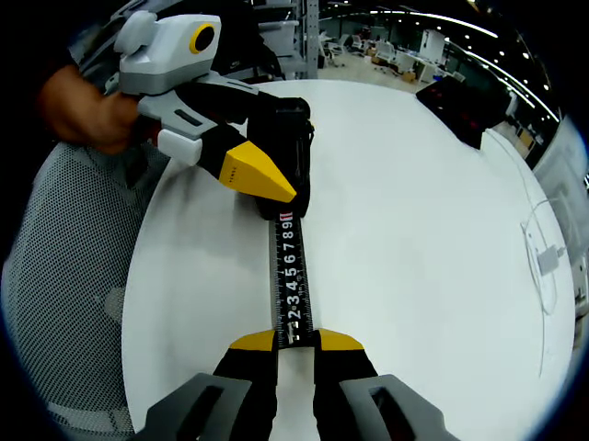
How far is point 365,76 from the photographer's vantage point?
83.42 inches

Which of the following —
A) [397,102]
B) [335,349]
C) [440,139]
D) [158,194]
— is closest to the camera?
[335,349]

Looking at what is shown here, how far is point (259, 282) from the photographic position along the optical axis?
0.481ft

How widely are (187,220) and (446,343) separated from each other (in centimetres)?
27.4

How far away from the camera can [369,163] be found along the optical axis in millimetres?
208

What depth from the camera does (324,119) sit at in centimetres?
25.6

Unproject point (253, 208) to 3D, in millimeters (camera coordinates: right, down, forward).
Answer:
(-41, -25, 180)

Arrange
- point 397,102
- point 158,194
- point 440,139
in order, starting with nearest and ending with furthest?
point 158,194 < point 440,139 < point 397,102

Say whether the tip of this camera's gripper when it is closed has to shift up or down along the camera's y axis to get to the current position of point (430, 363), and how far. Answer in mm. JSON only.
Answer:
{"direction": "down", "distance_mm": 47}

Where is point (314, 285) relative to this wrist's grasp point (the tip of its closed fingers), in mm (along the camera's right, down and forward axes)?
(9, -23, 19)

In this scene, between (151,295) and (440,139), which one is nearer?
(151,295)

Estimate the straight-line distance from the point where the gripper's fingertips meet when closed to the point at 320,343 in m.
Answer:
0.038

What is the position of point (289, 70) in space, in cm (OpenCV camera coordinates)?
(-3.6, -83.3, 73.0)

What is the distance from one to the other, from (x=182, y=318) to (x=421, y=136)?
15.80 inches

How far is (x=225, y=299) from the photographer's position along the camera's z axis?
0.140m

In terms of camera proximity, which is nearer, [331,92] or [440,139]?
[440,139]

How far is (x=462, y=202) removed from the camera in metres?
0.184

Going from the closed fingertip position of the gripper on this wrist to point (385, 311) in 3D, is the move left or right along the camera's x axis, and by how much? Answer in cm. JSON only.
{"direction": "right", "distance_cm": 6.5}

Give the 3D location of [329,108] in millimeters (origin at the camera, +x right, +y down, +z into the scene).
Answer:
(55, -212, 277)

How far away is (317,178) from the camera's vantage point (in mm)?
197

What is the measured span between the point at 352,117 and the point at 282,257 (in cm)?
26.3

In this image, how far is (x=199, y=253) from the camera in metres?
0.158

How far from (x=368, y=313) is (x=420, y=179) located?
0.173 metres

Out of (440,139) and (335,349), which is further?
(440,139)

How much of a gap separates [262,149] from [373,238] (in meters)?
0.118

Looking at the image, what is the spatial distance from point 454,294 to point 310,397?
0.154 meters

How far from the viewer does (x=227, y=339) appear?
4.89 inches
